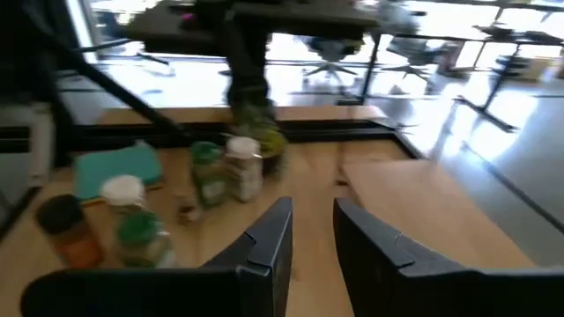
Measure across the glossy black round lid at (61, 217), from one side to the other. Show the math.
Physical size ≈ 4.1 cm
Edges: (51, 198), (67, 229)
Size in pixels = sqrt((67 - 51)^2 + (229 - 198)^2) = 35 px
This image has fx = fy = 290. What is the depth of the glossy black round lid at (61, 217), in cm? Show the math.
Depth = focal length * physical size / size in pixels = 290 * 4.1 / 35 = 34.0 cm
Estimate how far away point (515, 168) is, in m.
2.150
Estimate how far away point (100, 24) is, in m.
3.089
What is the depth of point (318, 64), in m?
3.209
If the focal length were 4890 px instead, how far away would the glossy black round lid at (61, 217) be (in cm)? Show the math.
Depth = focal length * physical size / size in pixels = 4890 * 4.1 / 35 = 572.8 cm
